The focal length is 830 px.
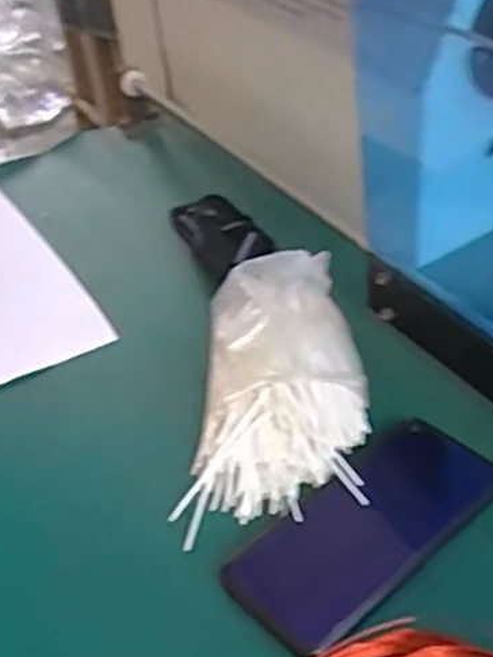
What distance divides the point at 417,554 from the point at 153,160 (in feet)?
1.745

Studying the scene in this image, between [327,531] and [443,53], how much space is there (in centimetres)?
31.9

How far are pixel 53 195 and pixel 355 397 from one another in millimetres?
432

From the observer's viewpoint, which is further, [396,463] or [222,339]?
[222,339]

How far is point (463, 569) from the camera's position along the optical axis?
431 millimetres

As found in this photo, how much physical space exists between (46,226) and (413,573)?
51.5cm

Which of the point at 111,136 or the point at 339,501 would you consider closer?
the point at 339,501

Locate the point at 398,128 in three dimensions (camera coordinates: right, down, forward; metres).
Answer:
(0.105, -0.136, 0.584)

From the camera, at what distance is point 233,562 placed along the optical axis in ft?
1.480

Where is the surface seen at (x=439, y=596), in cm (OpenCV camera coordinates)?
(10.2, 14.1, 41.9)

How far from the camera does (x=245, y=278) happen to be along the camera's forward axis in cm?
60.4

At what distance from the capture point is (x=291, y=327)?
55.1cm

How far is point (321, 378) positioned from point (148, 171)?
39.3cm

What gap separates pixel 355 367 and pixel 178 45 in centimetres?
52.4

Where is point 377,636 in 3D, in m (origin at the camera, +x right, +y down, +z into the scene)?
(0.066, 0.156, 0.403)

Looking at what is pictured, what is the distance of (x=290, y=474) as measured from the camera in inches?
19.42

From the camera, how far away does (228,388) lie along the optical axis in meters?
0.532

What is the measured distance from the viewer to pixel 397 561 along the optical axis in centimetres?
43.5

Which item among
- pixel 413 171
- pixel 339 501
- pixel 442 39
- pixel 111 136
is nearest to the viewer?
pixel 339 501

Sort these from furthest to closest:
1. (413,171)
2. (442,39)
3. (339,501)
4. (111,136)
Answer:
1. (111,136)
2. (413,171)
3. (442,39)
4. (339,501)

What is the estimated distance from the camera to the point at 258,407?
1.682 feet

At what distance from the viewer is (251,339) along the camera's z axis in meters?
0.549
